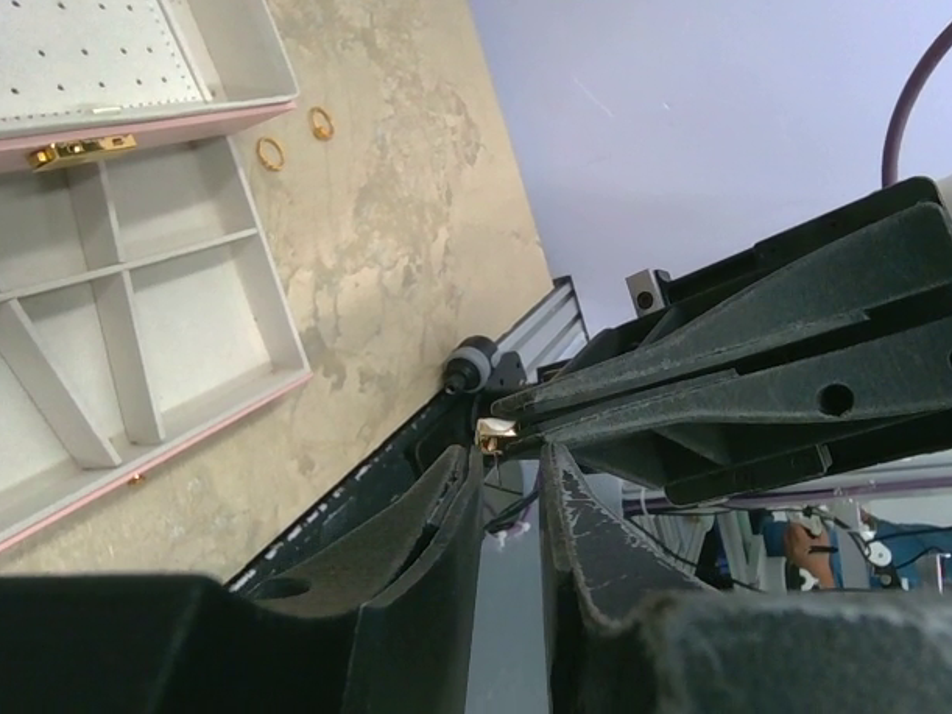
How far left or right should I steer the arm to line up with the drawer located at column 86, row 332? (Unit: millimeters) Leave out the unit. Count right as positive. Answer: -195
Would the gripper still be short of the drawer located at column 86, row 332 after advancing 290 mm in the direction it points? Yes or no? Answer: no
